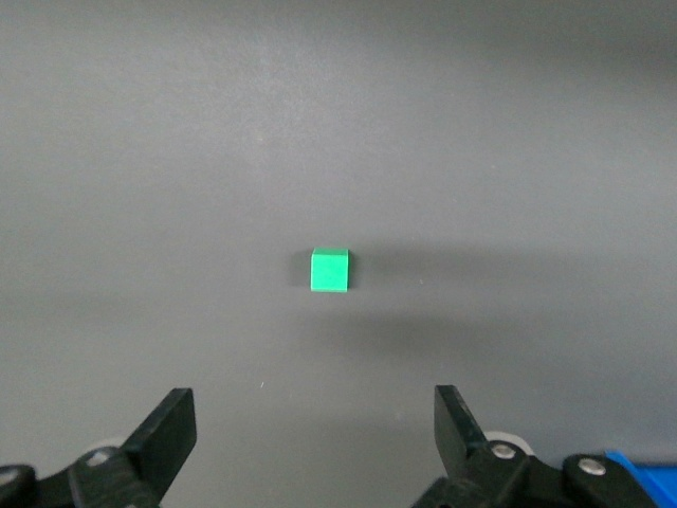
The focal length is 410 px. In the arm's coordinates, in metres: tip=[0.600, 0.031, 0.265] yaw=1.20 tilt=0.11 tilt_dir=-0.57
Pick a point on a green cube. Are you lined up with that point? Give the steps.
Green cube: pixel (328, 261)
Spot straight below the gripper: (336, 273)
Offset right in the picture ≈ -0.007 m
Offset up in the picture ≈ 0.012 m
Picture right, in the arm's axes = (cos(yaw), sin(yaw)) = (cos(1.20), sin(1.20)) = (0.362, 0.932)
Picture up, in the arm's axes = (-sin(yaw), cos(yaw)) = (-0.932, 0.362)
Move = offset right · picture right + offset up · picture up = -0.007 · (0.362, 0.932) + 0.012 · (-0.932, 0.362) = (-0.014, -0.002) m
New position = tip + move = (0.600, 0.031) + (-0.014, -0.002) = (0.586, 0.029) m
Distance to move = √((-0.014)² + (-0.002)²) = 0.014 m
Lined up (within 0.02 m)? 0.014 < 0.02, so yes
